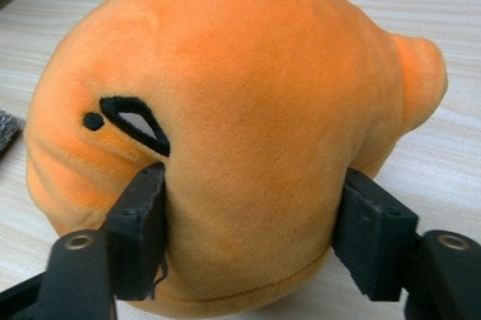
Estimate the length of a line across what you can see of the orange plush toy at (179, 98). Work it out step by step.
Actual size: about 8.5 cm
Edge pixels: (78, 24), (335, 213)
Size in pixels = sqrt((335 - 78)^2 + (213 - 24)^2) = 319 px
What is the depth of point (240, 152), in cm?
6.8
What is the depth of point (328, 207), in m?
0.079
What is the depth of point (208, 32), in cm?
6.4
